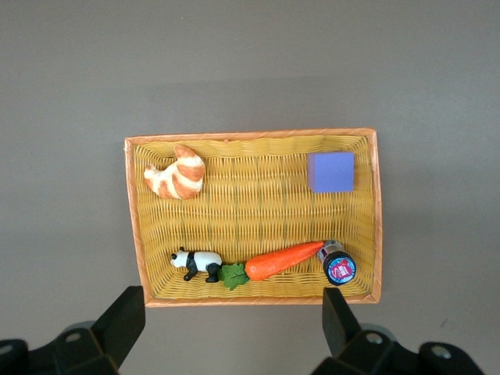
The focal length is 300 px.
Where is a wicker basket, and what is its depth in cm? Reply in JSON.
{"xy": [255, 206], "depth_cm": 54.2}
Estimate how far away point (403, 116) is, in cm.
52.1
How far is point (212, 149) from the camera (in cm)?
50.9
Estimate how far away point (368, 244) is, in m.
0.496
